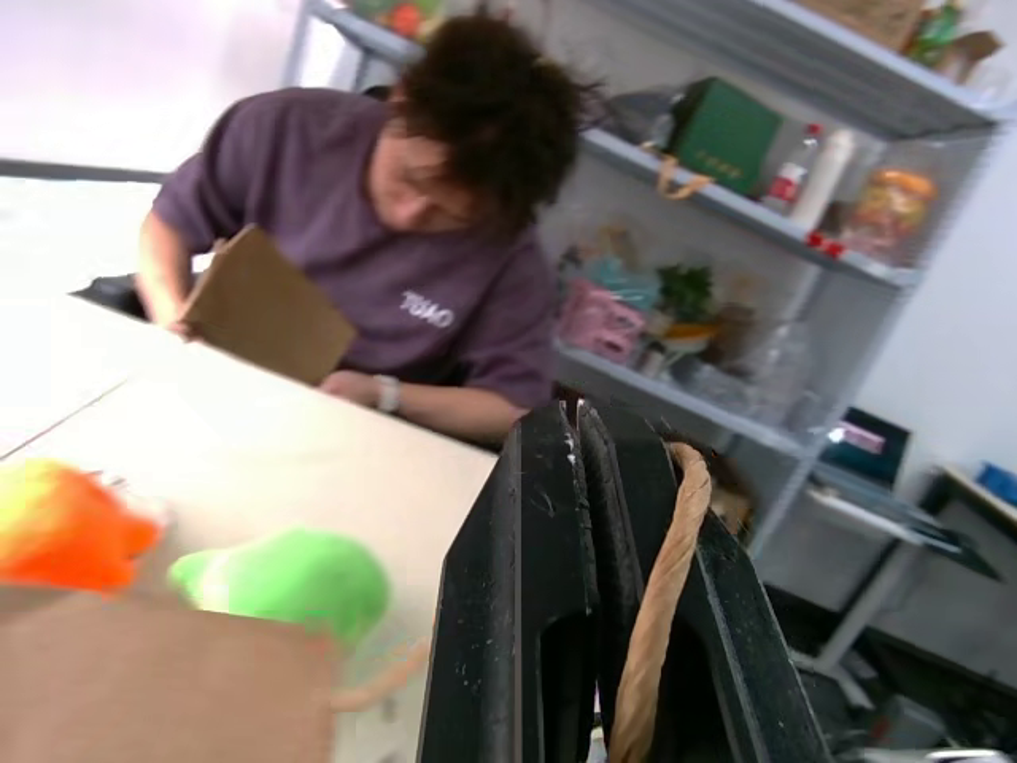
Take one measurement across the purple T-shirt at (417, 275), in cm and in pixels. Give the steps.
True size ≈ 58.7 cm
Opposite edges: (217, 125), (548, 374)
Size in the image = √((548 - 217)² + (374 - 125)²) = 414 px
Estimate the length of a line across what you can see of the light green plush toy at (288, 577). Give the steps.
True size ≈ 10.0 cm
Opposite edges: (199, 553), (386, 604)
Size in the image = √((386 - 199)² + (604 - 553)²) = 194 px
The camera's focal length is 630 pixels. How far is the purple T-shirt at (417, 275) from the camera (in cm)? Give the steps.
Distance = focal length · true size / size in the image = 630 · 58.7 / 414 = 89.3 cm
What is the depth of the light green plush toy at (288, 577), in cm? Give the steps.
Distance = focal length · true size / size in the image = 630 · 10.0 / 194 = 32.5 cm
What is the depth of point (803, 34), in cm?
134.5
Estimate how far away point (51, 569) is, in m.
0.270
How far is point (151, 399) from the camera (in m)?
0.487
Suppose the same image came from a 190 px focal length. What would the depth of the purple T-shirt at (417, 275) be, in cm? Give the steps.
Distance = focal length · true size / size in the image = 190 · 58.7 / 414 = 26.9 cm
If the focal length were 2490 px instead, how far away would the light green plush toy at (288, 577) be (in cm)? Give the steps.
Distance = focal length · true size / size in the image = 2490 · 10.0 / 194 = 128.4 cm
